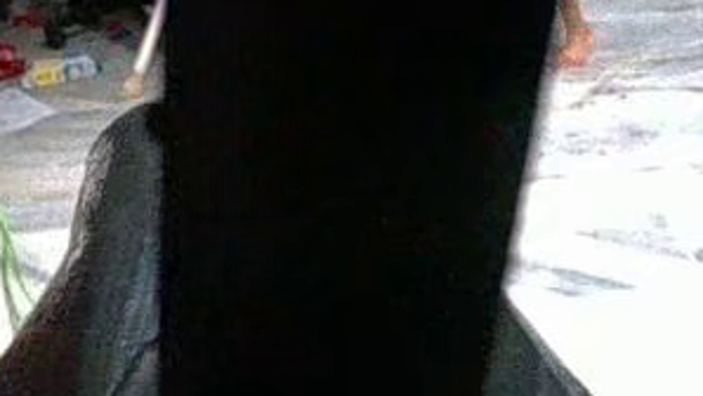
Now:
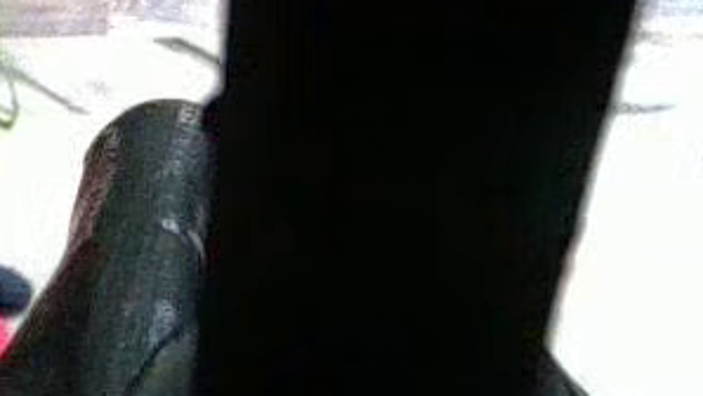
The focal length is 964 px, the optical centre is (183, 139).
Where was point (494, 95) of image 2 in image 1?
on the gripper
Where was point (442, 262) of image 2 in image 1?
on the gripper
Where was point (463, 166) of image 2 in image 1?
on the gripper
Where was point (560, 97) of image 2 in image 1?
on the gripper
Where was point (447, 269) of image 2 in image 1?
on the gripper
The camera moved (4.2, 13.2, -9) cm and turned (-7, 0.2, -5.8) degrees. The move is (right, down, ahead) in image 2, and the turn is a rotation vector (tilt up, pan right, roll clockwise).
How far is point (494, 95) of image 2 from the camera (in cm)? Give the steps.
Same point in image 1: it moves with the camera, so can't triangulate
Estimated depth ~ 5.5 cm
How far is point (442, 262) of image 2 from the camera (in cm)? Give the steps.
Same point in image 1: it moves with the camera, so can't triangulate
Estimated depth ~ 5.7 cm
